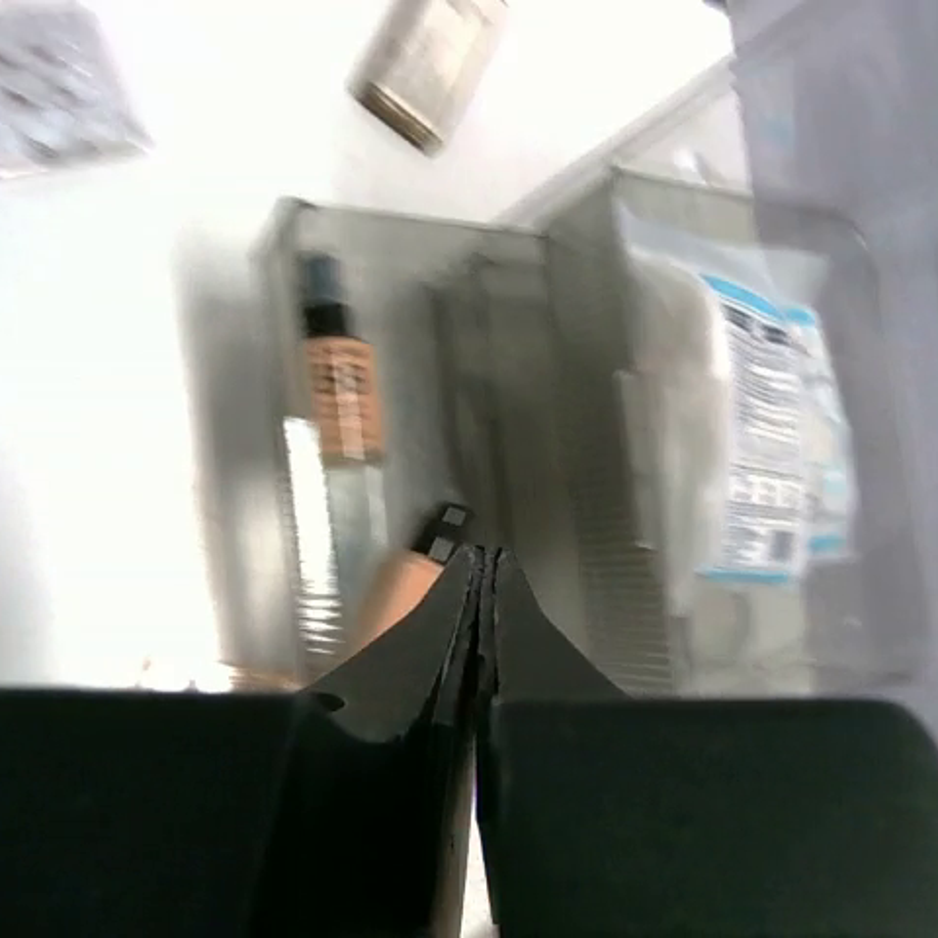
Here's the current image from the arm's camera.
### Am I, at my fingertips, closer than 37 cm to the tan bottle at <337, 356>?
Yes

